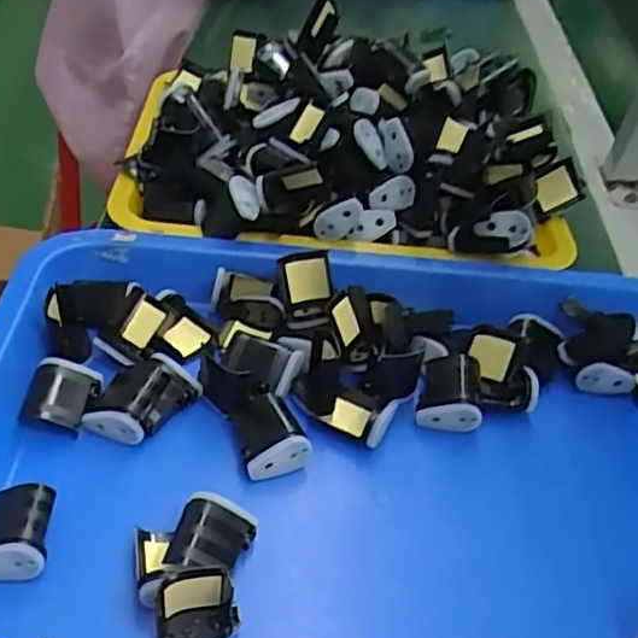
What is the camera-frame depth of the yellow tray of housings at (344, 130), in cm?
51.6
